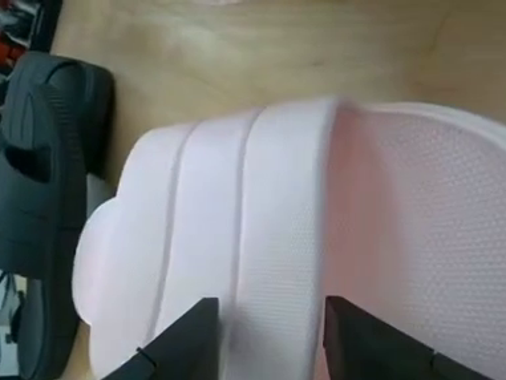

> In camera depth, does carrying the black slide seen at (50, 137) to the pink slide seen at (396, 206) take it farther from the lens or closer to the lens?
closer
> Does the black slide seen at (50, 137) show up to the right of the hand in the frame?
no
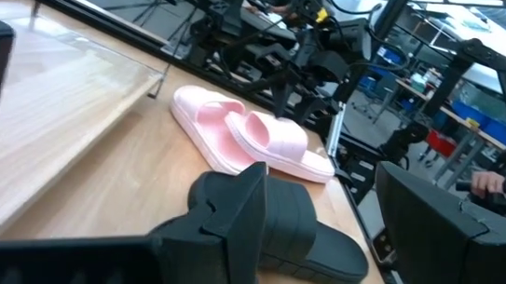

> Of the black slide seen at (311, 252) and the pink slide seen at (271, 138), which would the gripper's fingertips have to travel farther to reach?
the pink slide
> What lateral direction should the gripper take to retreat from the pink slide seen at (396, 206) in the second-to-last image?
left
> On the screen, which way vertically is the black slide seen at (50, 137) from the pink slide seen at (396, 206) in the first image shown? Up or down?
up
